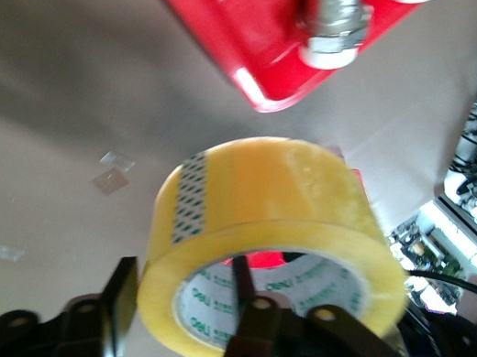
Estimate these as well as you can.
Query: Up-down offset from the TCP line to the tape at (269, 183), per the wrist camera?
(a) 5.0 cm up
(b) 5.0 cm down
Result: a
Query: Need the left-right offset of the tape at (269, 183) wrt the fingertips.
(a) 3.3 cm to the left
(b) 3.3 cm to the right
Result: b
